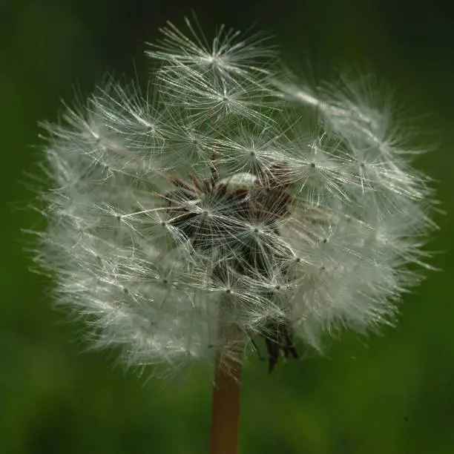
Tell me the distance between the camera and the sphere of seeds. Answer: approx. 127 millimetres
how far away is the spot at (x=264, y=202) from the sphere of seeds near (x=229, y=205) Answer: approx. 4 millimetres
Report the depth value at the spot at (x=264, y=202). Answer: approx. 128 millimetres
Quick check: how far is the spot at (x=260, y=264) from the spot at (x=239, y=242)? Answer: approx. 4 millimetres
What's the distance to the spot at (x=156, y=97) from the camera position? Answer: approx. 133 millimetres
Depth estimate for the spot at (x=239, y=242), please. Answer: approx. 128 millimetres
